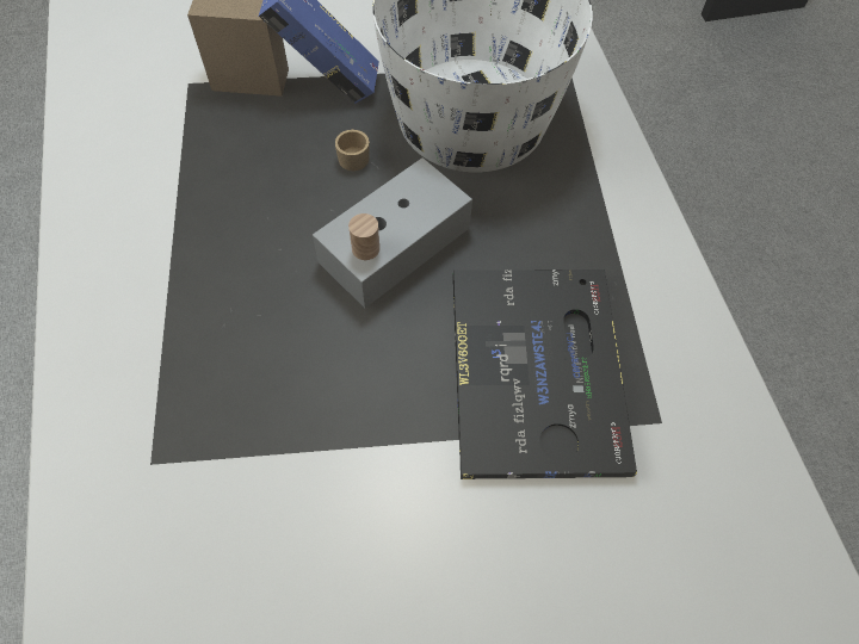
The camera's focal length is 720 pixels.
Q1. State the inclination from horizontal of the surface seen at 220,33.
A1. Approximately 90°

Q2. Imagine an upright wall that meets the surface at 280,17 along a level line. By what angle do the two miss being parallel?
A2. Approximately 0°

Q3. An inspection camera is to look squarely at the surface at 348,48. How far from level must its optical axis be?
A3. Approximately 40°

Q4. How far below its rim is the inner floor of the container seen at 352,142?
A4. Approximately 2.2 cm

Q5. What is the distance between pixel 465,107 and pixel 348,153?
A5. Approximately 14.3 cm

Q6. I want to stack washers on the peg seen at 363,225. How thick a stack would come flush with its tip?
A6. Approximately 3.5 cm

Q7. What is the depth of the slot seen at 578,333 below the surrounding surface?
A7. Approximately 0.8 cm

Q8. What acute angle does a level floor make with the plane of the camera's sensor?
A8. Approximately 29°

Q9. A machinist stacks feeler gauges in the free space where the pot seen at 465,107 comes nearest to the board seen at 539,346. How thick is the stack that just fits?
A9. Approximately 12.6 cm

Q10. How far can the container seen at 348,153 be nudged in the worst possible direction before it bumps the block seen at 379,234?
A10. Approximately 6.0 cm

